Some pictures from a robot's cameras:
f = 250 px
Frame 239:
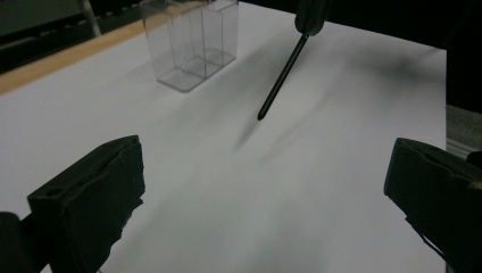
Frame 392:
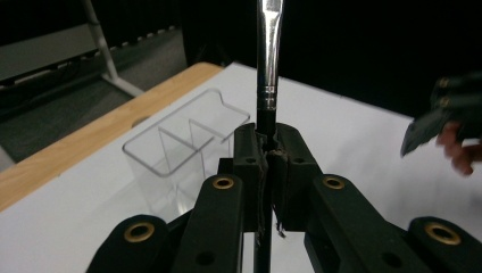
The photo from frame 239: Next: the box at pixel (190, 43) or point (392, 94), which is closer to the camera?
box at pixel (190, 43)
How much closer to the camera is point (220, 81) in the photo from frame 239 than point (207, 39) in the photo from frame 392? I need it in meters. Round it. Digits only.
1.06
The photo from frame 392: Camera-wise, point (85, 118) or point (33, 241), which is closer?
point (33, 241)
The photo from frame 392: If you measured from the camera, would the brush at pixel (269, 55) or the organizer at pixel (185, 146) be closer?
brush
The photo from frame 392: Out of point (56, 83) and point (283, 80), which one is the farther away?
point (56, 83)
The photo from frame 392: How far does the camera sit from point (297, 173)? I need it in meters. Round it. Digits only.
0.08
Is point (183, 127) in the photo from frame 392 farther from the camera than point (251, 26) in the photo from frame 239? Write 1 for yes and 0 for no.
0
